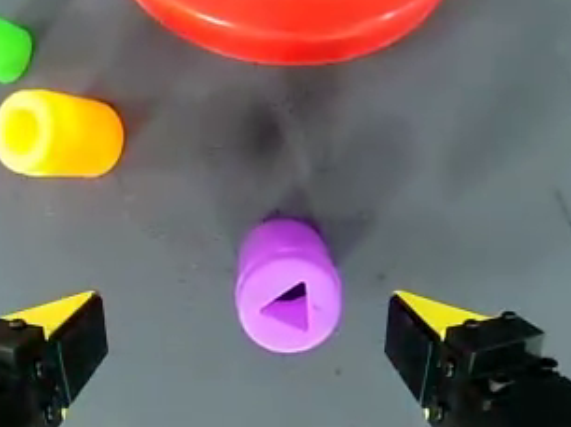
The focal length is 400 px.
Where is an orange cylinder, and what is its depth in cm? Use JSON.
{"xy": [60, 133], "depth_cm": 11.4}
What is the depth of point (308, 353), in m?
0.156
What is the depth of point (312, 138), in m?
0.157
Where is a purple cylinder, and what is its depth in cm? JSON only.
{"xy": [290, 284], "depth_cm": 10.3}
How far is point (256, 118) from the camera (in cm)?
15.8
